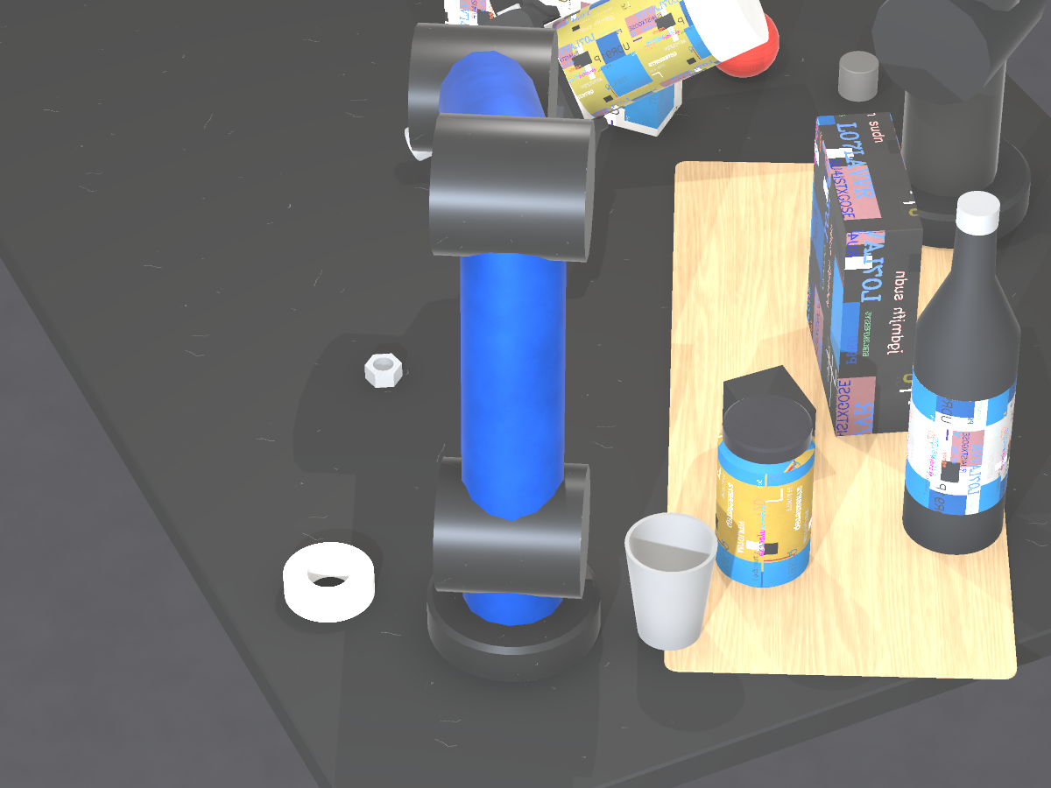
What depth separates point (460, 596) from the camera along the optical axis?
9.212 ft

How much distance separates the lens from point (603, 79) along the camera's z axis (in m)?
3.15

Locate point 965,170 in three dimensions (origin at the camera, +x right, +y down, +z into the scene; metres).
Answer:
(0.361, -0.184, 3.156)

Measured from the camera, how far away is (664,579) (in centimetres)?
275.2

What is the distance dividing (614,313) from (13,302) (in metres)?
1.43

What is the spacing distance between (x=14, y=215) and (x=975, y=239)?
2.951 ft

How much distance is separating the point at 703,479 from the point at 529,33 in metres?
0.37

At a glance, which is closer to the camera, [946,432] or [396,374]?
[946,432]

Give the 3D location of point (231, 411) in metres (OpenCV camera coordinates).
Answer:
(-0.231, 0.014, 3.026)

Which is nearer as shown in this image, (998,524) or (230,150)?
(998,524)

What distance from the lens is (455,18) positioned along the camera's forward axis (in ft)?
10.90

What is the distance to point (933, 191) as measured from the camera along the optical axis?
3173mm

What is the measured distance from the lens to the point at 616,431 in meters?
3.00

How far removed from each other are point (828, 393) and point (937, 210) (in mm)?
230

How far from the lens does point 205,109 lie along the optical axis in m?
3.34

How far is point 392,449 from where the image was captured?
2989mm

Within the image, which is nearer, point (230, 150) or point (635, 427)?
point (635, 427)
